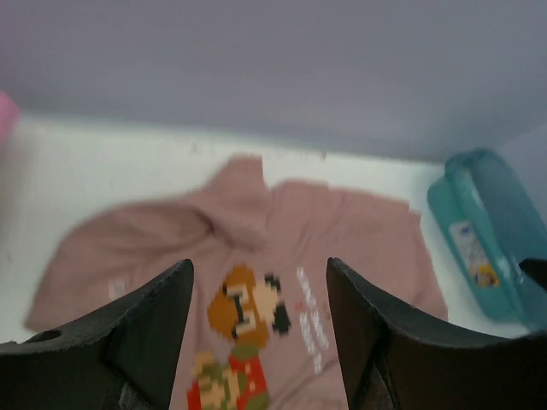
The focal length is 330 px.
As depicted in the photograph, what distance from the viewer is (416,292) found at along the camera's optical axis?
598 millimetres

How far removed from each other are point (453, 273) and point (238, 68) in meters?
0.57

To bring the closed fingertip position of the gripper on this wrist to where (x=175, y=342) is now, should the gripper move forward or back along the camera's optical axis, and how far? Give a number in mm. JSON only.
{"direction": "back", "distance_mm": 28}

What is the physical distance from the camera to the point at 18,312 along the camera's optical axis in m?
0.33

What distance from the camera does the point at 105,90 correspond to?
37.6 cm

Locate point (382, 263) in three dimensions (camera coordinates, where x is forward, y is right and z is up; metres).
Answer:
(0.589, 0.183, -0.099)

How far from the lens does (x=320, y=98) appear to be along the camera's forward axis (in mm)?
469

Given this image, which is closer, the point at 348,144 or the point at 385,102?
the point at 385,102

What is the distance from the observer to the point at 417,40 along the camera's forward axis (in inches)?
15.86

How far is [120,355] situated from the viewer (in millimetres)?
77

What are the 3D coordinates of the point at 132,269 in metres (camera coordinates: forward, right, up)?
(0.398, -0.176, -0.074)

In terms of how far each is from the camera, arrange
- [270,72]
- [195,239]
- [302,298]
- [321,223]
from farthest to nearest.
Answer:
[321,223]
[302,298]
[195,239]
[270,72]

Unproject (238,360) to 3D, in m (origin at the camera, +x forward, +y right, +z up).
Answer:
(0.410, -0.050, -0.189)

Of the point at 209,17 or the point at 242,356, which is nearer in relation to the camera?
the point at 209,17

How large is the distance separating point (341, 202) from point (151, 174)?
0.33 metres

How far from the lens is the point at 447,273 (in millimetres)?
659

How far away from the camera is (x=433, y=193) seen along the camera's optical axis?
671 millimetres

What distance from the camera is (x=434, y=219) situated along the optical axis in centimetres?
71.1

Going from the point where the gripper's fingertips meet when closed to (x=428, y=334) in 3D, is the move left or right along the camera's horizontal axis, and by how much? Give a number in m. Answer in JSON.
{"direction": "right", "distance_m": 0.039}

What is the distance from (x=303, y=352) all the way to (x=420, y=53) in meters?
0.42

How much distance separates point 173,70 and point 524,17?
427 mm

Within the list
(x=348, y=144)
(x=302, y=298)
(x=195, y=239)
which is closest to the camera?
(x=195, y=239)

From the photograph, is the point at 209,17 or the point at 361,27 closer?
the point at 209,17

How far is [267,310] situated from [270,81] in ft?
0.99

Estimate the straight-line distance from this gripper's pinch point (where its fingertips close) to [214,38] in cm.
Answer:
28.5

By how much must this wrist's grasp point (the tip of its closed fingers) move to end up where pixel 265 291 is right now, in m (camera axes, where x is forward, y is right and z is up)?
(0.317, -0.011, -0.093)

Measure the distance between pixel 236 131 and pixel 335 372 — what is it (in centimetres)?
37.4
